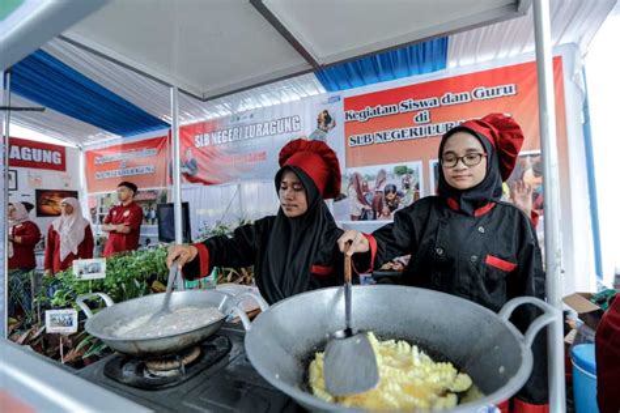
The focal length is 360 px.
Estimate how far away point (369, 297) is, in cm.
89.0
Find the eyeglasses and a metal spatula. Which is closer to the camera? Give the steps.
Eyeglasses: pixel (463, 158), depth ≈ 113.3 cm
Metal spatula: pixel (349, 353), depth ≈ 71.5 cm
Depths: 71.5 < 113.3
Answer: metal spatula
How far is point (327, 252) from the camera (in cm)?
141.6
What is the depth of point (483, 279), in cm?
112.5
